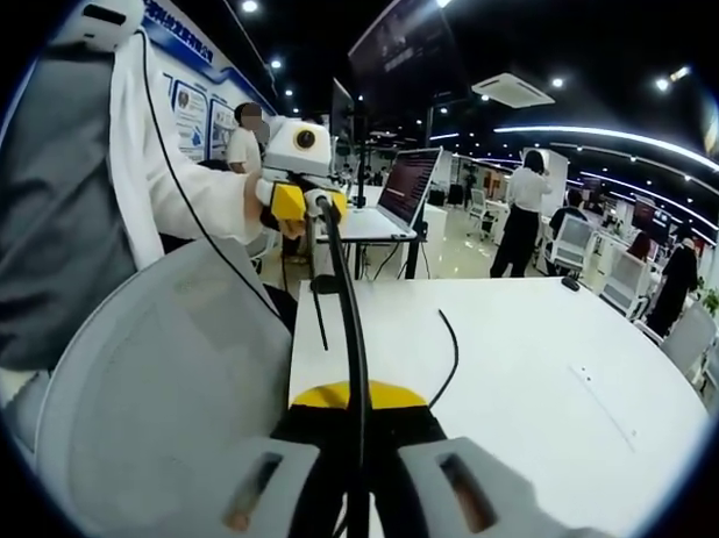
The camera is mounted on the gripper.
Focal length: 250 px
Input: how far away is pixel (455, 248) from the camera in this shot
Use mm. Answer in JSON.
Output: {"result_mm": 3684}
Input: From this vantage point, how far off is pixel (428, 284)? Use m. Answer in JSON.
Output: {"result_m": 0.711}
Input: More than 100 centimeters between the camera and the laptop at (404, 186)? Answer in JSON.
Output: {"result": false}
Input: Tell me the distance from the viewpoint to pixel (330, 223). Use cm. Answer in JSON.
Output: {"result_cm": 15.1}
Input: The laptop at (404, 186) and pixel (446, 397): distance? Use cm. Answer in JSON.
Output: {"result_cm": 60.3}
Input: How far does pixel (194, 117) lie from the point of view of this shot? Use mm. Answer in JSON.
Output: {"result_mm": 1560}
